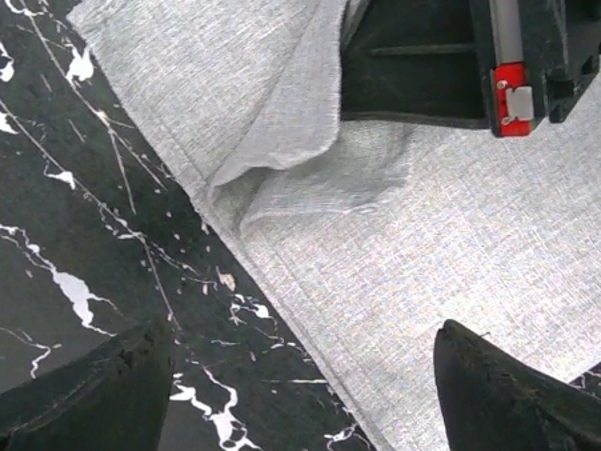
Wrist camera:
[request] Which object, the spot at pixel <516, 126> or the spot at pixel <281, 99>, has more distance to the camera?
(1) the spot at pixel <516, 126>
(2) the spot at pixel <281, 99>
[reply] 2
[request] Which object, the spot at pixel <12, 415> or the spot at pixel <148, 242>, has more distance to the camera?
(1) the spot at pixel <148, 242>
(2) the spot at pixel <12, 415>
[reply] 1
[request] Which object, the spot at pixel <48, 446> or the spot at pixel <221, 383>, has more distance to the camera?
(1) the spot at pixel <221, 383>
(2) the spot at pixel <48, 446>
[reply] 1
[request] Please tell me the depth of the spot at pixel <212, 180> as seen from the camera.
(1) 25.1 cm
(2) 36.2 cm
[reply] 1
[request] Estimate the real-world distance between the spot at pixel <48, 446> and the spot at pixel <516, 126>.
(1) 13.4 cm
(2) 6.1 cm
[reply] 1
